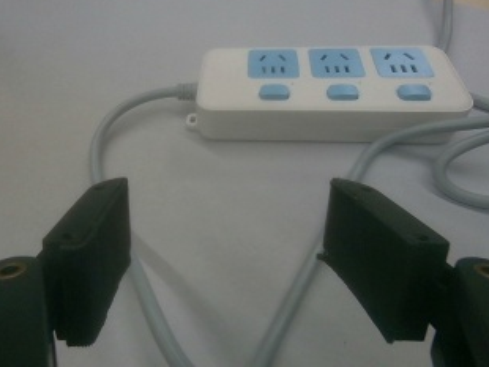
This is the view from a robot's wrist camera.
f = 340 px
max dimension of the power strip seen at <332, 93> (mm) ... 164
